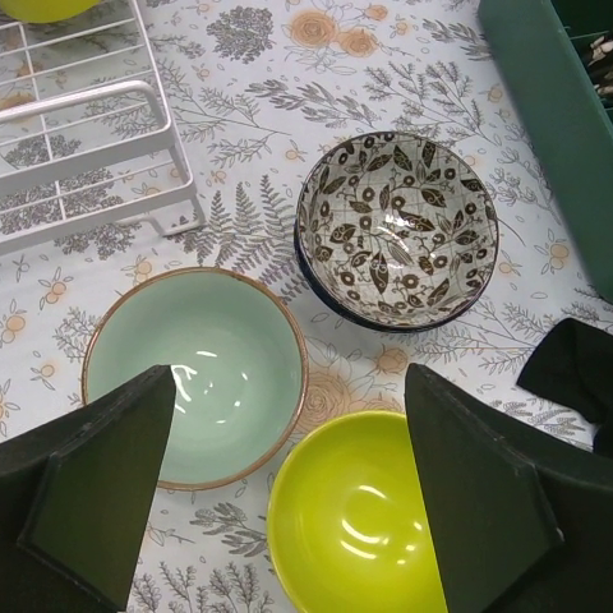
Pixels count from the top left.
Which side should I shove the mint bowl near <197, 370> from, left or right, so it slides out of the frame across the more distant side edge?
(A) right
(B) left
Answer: (B)
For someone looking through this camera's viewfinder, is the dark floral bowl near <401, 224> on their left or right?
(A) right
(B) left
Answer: (A)
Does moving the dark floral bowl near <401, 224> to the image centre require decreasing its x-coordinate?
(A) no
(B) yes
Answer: (B)
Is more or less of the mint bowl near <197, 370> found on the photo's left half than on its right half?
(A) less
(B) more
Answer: (B)
